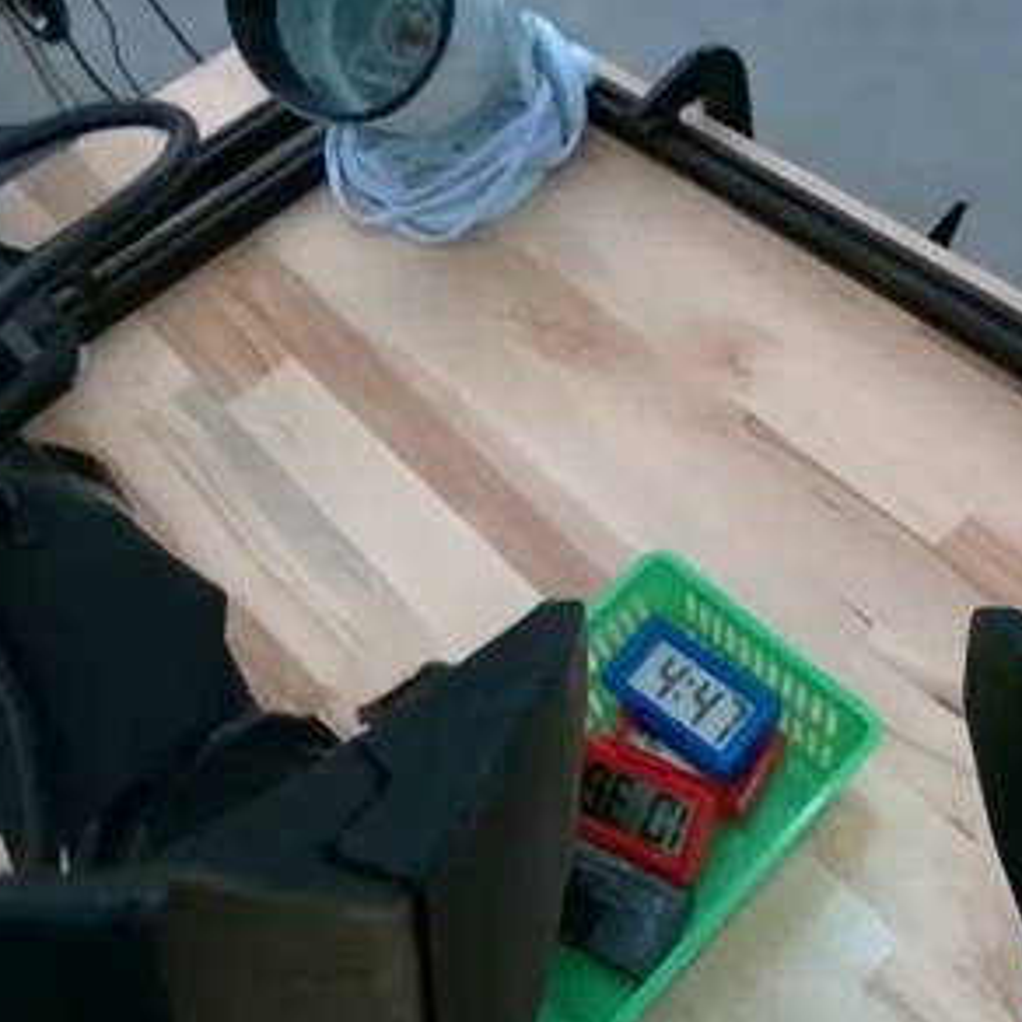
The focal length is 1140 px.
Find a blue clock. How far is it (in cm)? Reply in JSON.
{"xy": [691, 694], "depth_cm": 43.2}
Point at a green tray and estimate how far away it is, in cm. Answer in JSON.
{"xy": [582, 992], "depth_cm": 40.3}
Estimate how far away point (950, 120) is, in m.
1.984
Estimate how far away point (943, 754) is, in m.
0.438
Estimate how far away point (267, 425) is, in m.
0.584
